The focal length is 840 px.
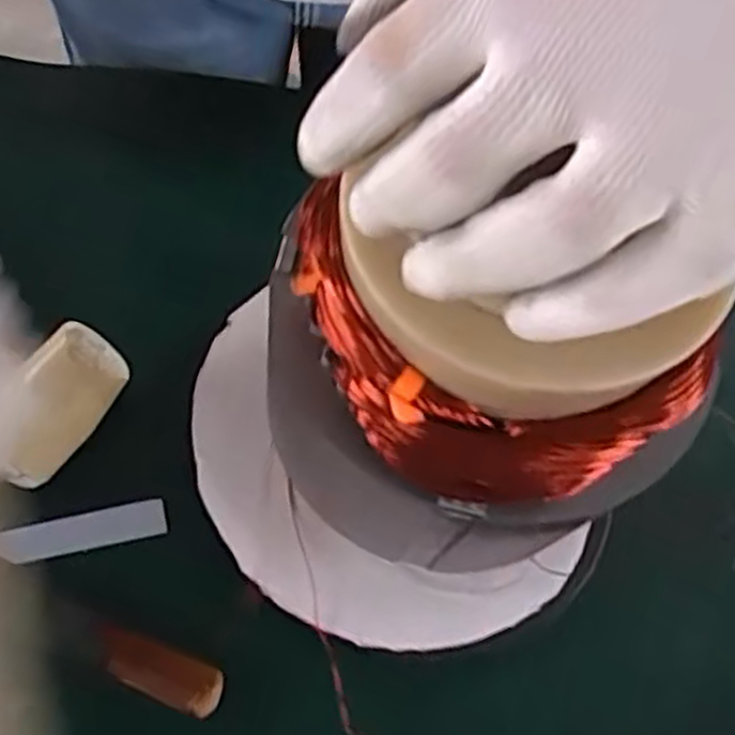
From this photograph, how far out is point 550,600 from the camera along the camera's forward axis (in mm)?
406

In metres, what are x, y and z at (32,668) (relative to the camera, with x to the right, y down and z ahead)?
(-0.087, 0.077, 0.211)

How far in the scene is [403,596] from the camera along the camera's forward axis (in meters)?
0.388

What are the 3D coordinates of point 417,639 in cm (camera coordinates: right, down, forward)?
(1.9, 11.8, 38.6)

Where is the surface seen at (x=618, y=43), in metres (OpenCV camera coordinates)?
(0.050, -0.067, 0.174)

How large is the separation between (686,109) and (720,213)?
0.88 inches

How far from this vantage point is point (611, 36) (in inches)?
6.87

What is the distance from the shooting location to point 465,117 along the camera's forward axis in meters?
0.177

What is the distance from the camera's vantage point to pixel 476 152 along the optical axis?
0.587 feet

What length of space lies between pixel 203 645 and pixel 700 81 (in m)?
0.316

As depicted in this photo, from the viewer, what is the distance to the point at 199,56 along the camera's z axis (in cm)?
51.1

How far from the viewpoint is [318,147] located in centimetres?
21.0

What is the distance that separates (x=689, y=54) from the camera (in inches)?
6.90

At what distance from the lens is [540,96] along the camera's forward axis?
175mm
